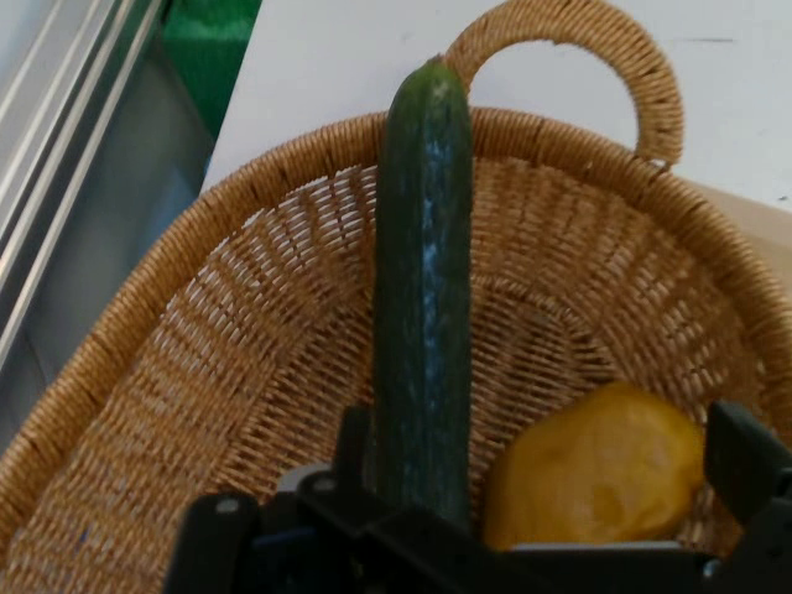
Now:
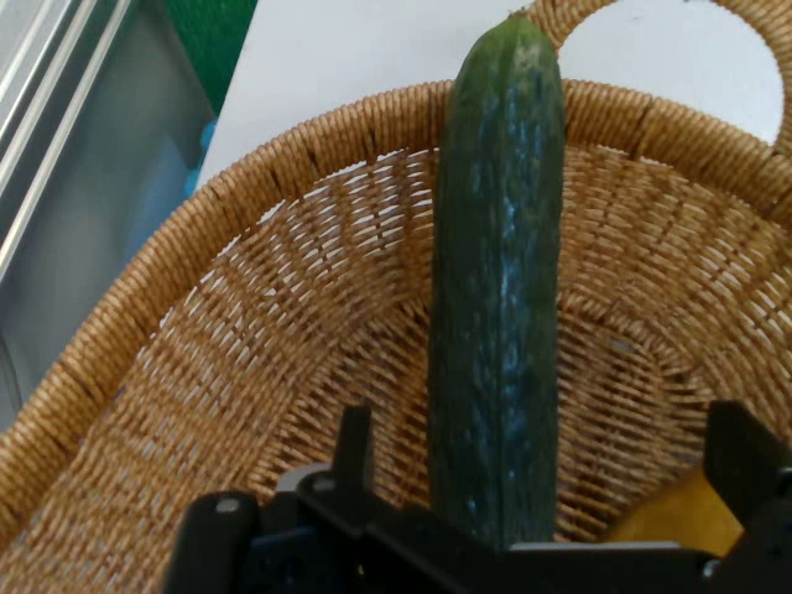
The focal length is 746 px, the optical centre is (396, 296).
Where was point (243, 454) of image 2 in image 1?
[236, 413]
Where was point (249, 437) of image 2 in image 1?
[240, 399]
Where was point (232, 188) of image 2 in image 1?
[220, 200]
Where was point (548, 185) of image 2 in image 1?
[458, 187]
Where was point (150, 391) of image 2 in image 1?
[160, 360]
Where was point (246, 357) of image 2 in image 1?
[237, 335]
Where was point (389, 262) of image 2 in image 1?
[351, 258]
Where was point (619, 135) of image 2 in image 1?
[521, 149]
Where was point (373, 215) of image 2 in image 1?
[336, 220]
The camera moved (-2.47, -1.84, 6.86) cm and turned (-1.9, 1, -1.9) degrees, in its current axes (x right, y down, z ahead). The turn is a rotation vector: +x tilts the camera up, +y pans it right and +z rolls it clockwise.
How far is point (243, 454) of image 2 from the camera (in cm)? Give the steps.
In image 1: (236, 413)
Lens distortion: small
Corrected for the turn = (236, 413) rotated by (1.9, -1, 1.9) degrees = (220, 383)
Disparity in y = 383 - 454 = -71 px
Pixels from centre = 383 - 296 = 87 px
Depth = (focal length × move down - pixels from centre × move ahead) / disparity = (746 × (-1.84) - 87 × 6.86) / (-71) = (-1372.64 - 596.82) / (-71) = -1969.46 / (-71) = 27.7 cm
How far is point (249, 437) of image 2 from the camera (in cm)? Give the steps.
In image 1: (240, 399)
Lens distortion: small
Corrected for the turn = (240, 399) rotated by (1.9, -1, 1.9) degrees = (224, 369)
Disparity in y = 369 - 437 = -68 px
Pixels from centre = 369 - 296 = 73 px
Depth = (focal length × move down - pixels from centre × move ahead) / disparity = (746 × (-1.84) - 73 × 6.86) / (-68) = (-1372.64 - 500.78) / (-68) = -1873.42 / (-68) = 27.6 cm
